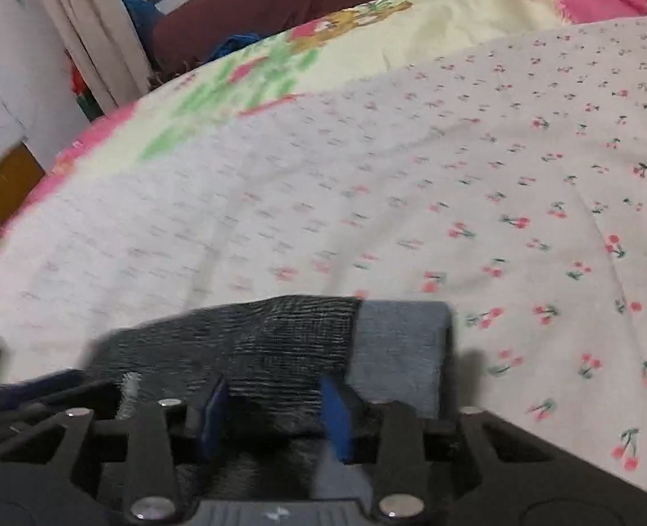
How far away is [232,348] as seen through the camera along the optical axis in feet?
0.54

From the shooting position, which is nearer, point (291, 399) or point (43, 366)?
point (291, 399)

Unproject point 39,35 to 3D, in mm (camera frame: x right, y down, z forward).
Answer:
(-1734, -1492, 1978)

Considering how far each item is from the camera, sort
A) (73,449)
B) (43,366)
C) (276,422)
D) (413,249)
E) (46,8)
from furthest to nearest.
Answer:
1. (46,8)
2. (43,366)
3. (413,249)
4. (276,422)
5. (73,449)

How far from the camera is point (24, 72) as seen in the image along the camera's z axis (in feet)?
6.22

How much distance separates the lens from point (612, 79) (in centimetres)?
31.9

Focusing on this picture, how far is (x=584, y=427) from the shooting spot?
14.8 centimetres

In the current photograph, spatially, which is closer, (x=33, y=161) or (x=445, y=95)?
(x=445, y=95)

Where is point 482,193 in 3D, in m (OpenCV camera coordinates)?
(0.114, -0.050, 0.287)

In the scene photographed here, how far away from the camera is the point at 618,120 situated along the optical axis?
0.919 feet

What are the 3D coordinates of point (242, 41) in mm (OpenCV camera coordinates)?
(-334, -995, 1710)

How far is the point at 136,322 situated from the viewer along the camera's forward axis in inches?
12.90

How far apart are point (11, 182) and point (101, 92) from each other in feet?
3.34

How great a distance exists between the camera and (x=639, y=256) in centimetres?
19.4

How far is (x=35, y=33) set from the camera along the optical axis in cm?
195.2

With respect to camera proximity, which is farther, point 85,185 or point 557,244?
point 85,185

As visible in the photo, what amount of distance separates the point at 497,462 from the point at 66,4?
9.378 ft

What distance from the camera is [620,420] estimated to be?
14.2 centimetres

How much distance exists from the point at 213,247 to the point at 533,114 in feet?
1.02

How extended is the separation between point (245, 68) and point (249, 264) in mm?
728

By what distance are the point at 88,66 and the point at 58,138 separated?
1.551 feet

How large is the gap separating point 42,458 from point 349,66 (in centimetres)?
63.6

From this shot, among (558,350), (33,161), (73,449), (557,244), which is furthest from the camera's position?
(33,161)
